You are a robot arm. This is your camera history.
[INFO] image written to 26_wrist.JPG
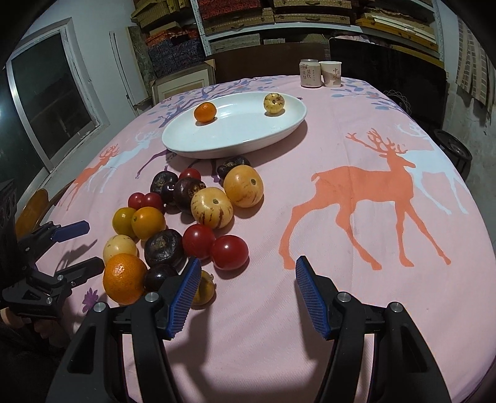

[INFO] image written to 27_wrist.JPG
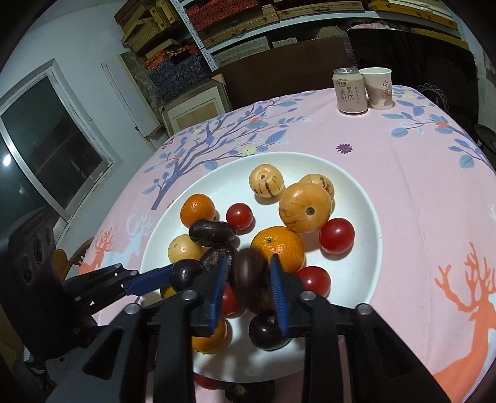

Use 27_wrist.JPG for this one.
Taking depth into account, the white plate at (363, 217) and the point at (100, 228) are 56 cm apart.
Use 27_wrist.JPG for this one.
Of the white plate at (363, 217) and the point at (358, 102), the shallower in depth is the white plate at (363, 217).
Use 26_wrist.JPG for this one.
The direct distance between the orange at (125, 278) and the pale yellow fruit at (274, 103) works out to 35 cm.
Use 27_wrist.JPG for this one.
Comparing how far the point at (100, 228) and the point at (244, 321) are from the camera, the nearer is the point at (244, 321).
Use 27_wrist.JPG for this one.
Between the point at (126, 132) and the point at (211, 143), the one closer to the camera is the point at (211, 143).
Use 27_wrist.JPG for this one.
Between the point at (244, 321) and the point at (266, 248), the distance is 7 cm.
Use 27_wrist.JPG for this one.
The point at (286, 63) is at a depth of 90 cm.
